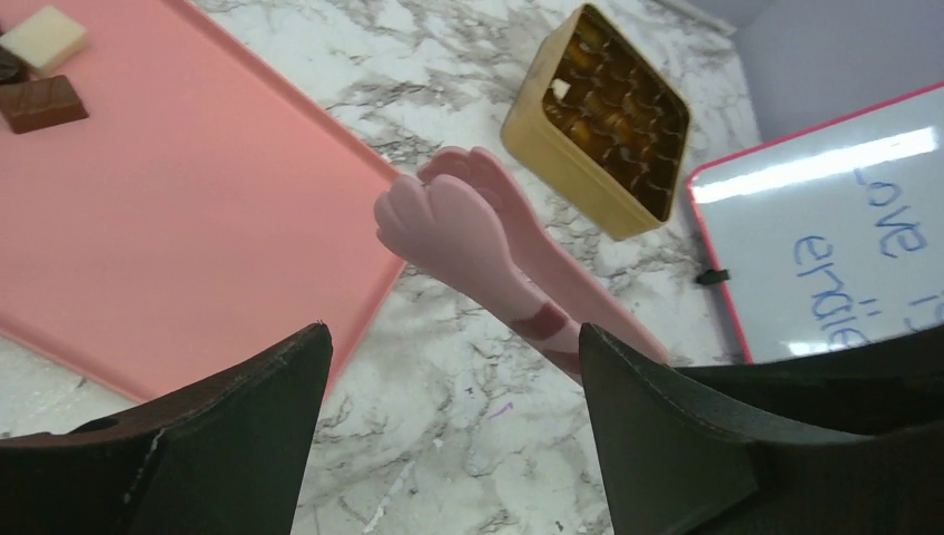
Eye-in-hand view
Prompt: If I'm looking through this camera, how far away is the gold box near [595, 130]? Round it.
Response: Approx. 46cm

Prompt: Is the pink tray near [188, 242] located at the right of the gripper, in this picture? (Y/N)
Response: N

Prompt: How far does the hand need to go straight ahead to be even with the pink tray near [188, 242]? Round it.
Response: Approx. 12cm

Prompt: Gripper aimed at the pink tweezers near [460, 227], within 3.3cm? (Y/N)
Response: Y

